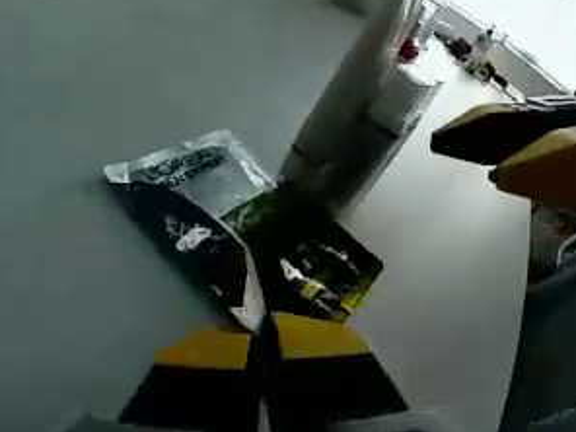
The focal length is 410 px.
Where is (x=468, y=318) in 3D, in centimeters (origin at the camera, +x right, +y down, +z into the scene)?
(13.7, 8.4, 29.1)

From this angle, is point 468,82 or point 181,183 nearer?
point 181,183

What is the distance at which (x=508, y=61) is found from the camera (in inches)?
79.56

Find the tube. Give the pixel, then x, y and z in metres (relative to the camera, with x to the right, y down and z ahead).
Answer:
(351, 94), at (0.040, -0.075, 0.247)

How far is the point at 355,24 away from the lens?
852mm

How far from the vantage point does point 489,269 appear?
357mm

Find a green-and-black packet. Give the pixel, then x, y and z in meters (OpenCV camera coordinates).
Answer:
(310, 267), at (0.014, 0.032, 0.252)

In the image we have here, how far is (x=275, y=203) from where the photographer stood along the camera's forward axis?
276mm

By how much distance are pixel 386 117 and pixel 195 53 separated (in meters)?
0.232

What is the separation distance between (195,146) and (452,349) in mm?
229

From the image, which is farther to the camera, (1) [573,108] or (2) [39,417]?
(1) [573,108]

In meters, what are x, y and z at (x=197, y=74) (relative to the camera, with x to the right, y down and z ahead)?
(-0.084, -0.129, 0.358)

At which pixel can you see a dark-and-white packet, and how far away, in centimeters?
(185, 195), 24.3 centimeters

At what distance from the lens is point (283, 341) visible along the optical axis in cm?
9.5

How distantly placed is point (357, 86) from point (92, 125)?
0.175 meters

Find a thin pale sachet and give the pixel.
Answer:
[250,294]

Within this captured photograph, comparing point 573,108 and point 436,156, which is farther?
point 436,156

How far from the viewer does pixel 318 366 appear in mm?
83

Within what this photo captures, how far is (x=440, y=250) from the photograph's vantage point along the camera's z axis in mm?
341

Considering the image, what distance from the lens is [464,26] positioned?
6.767 ft

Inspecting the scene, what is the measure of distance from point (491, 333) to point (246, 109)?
0.282 meters
